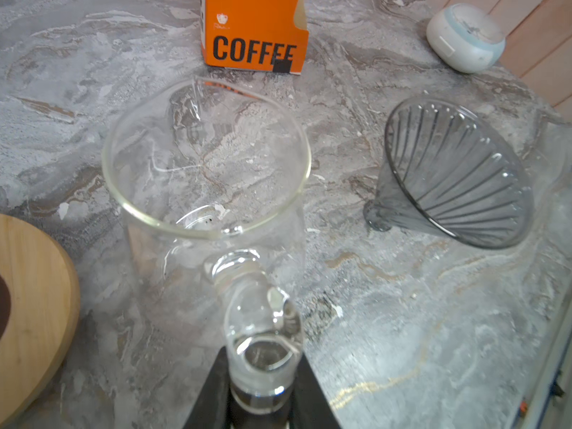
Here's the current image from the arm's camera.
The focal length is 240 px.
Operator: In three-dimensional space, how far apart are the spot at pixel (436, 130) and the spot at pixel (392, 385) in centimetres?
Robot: 18.9 centimetres.
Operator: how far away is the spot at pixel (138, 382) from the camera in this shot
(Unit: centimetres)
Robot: 14.2 centimetres.
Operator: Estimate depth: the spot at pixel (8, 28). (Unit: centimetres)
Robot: 20.7 centimetres.
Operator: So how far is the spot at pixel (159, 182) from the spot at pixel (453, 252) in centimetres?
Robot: 28.5 centimetres.
